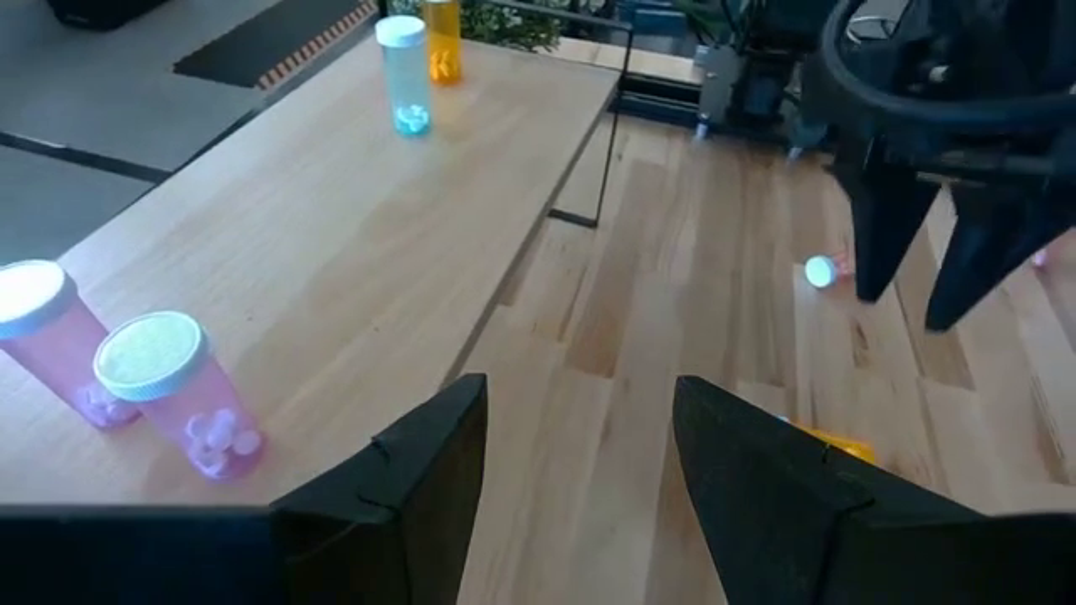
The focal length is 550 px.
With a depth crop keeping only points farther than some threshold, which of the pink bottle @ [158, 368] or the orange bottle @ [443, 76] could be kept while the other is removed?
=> The orange bottle.
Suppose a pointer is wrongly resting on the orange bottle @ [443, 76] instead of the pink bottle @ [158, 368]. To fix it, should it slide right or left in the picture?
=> Left.
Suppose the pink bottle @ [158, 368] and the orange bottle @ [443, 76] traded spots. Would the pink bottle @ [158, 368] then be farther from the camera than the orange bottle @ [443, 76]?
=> Yes.
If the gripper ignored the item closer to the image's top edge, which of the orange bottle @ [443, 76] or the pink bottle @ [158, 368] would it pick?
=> The pink bottle.
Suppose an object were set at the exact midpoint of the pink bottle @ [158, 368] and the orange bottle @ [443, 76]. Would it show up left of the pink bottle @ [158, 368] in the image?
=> No.
